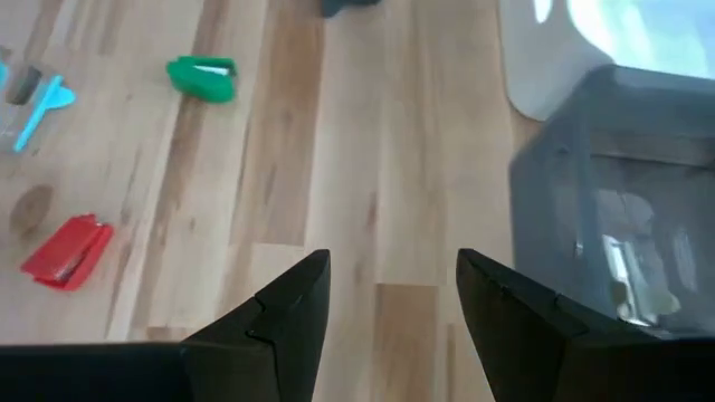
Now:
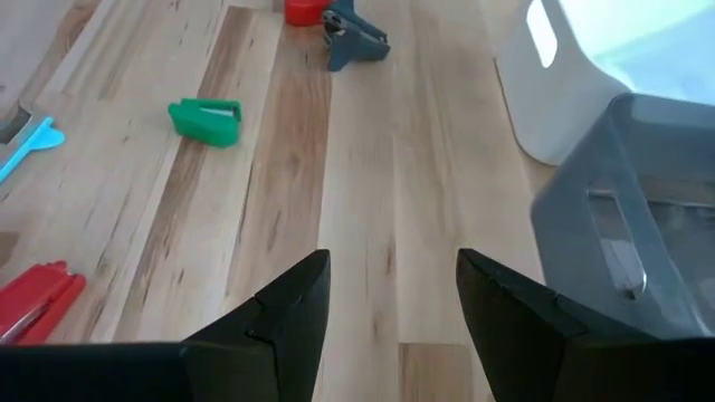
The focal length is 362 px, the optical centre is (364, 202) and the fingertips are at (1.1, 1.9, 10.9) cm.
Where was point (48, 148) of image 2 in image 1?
[62, 107]
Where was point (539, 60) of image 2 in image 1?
[534, 13]
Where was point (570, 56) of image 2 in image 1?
[560, 19]
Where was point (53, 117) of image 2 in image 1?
[61, 75]
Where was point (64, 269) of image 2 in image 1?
[94, 221]
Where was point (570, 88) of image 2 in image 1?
[558, 49]
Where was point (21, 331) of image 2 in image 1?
[69, 272]
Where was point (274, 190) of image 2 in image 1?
[269, 145]
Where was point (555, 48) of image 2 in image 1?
[549, 5]
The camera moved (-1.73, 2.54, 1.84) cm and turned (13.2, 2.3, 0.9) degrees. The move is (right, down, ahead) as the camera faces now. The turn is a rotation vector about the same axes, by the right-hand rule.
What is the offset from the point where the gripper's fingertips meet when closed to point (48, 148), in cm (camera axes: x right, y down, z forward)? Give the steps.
Same point in image 1: (62, 107)
Lens distortion: small
Corrected for the turn = (62, 107) rotated by (-13.2, -2.3, -0.9) degrees = (46, 196)
Parallax in y = 196 - 148 = 48 px
Pixels from centre = 196 - 202 = -6 px
Depth = (focal length × move down - pixels from centre × move ahead) / parallax = (362 × 2.54 - (-6) × 1.84) / 48 = (919.48 - (-11.04)) / 48 = 930.52 / 48 = 19.4 cm
Right of the camera ≈ -17.2 cm
Down from the camera ≈ -2.9 cm
Offset = (right, down, depth) - fingertips = (-17.2, -2.9, 19.4) - (1.1, 1.9, 10.9) = (-18.3, -4.8, 8.5) cm
Would closing now pinch that exact spot? no
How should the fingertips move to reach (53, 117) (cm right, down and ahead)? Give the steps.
Same point in image 1: (61, 75)
Lens distortion: small
Corrected for the turn = (61, 75) rotated by (-13.2, -2.3, -0.9) degrees = (51, 165)
Parallax in y = 165 - 117 = 48 px
Pixels from centre = 165 - 202 = -37 px
Depth = (focal length × move down - pixels from centre × move ahead) / parallax = (362 × 2.54 - (-37) × 1.84) / 48 = (919.48 - (-68.08)) / 48 = 987.56 / 48 = 20.6 cm
Right of the camera ≈ -18.0 cm
Down from the camera ≈ -4.9 cm
Offset = (right, down, depth) - fingertips = (-18.0, -4.9, 20.6) - (1.1, 1.9, 10.9) = (-19.1, -6.8, 9.7) cm
Would closing now pinch that exact spot? no
